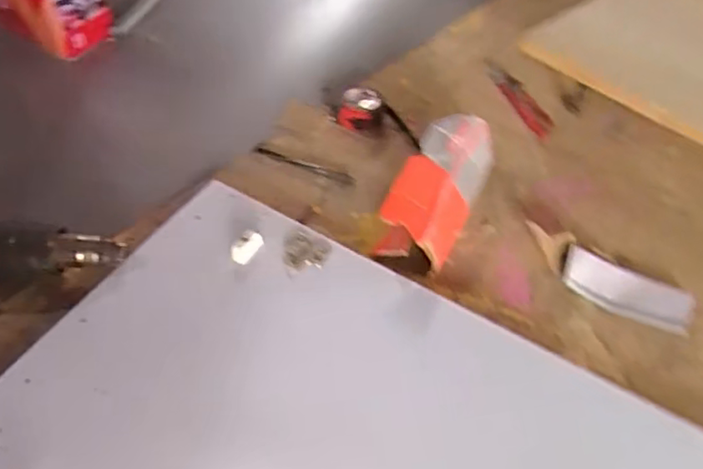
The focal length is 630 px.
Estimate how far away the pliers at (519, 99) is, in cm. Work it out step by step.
Edges: (487, 60), (548, 133)
Actual size across the line of sight ≈ 14.0 cm
Size in pixels = √((548 - 487)² + (133 - 60)²) = 95 px
Distance from the camera = focal length × actual size / size in pixels = 630 × 14.0 / 95 = 92.8 cm
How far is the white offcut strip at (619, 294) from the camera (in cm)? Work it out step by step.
Edges: (563, 265), (692, 320)
Actual size across the line of sight ≈ 15.9 cm
Size in pixels = √((692 - 563)² + (320 - 265)²) = 140 px
Distance from the camera = focal length × actual size / size in pixels = 630 × 15.9 / 140 = 71.5 cm
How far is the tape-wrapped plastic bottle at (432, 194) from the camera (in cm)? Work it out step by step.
Edges: (474, 115), (402, 268)
Actual size across the line of sight ≈ 20.2 cm
Size in pixels = √((474 - 402)² + (268 - 115)²) = 169 px
Distance from the camera = focal length × actual size / size in pixels = 630 × 20.2 / 169 = 75.3 cm
